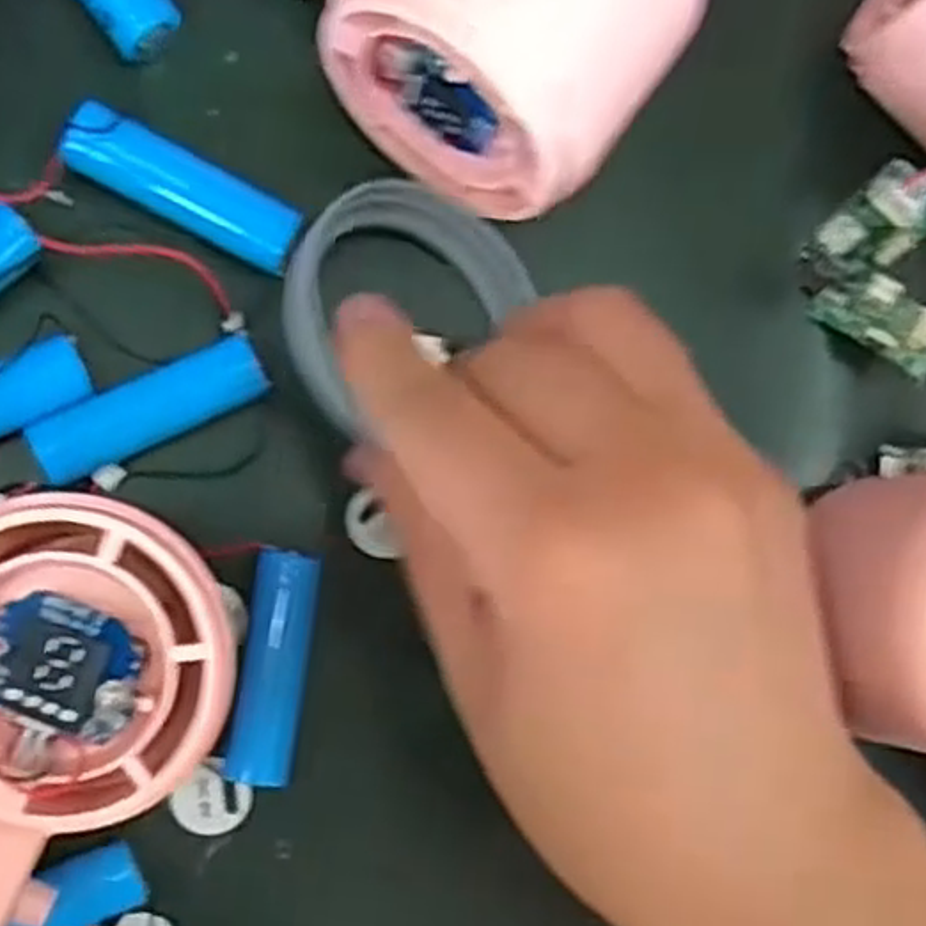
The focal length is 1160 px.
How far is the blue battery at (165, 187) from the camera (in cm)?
24.1
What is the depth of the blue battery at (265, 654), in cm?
24.8
